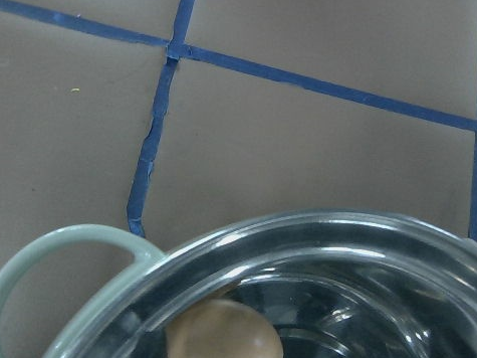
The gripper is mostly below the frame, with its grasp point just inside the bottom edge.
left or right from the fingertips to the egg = Left.
